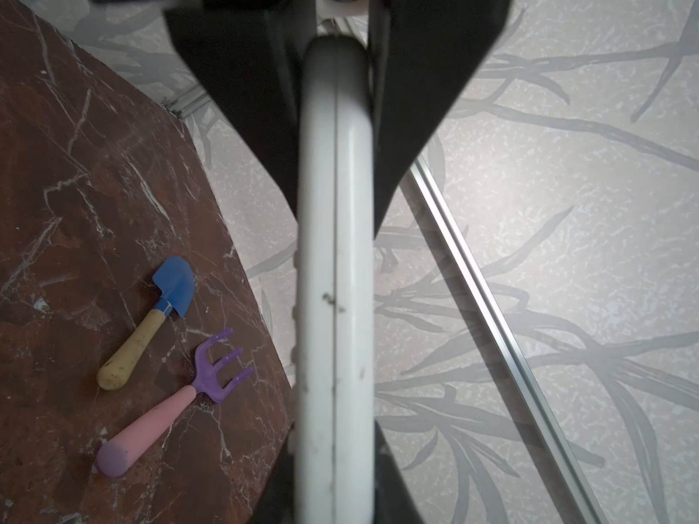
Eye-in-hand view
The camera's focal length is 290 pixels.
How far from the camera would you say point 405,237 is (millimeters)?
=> 584 mm
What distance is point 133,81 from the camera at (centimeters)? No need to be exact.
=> 56 cm
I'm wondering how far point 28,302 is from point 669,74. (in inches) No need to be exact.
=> 36 in
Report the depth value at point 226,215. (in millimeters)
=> 639 mm
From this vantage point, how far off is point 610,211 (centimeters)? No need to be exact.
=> 54 cm
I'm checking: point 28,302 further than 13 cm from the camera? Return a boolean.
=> true
